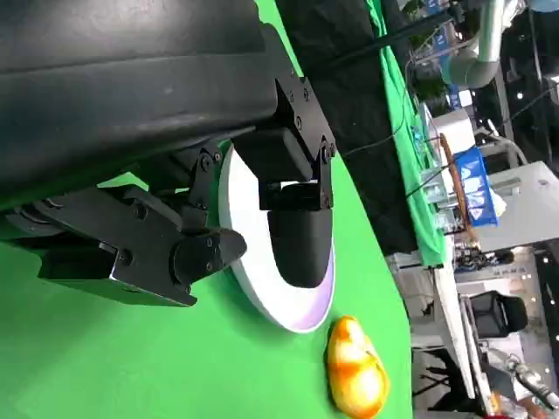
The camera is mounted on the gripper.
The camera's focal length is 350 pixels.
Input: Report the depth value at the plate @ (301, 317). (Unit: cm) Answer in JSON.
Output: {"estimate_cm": 31.4}
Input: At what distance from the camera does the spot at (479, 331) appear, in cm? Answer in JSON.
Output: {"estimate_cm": 306.0}
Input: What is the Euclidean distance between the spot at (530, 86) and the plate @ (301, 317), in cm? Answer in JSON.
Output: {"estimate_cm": 615.4}
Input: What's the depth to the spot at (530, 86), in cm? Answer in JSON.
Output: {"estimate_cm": 494.7}
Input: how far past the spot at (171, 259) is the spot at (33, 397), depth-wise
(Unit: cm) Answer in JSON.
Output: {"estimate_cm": 3.1}
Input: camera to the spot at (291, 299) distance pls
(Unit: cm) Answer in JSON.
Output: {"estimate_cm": 31.9}
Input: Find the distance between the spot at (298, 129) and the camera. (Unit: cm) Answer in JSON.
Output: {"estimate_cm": 11.2}
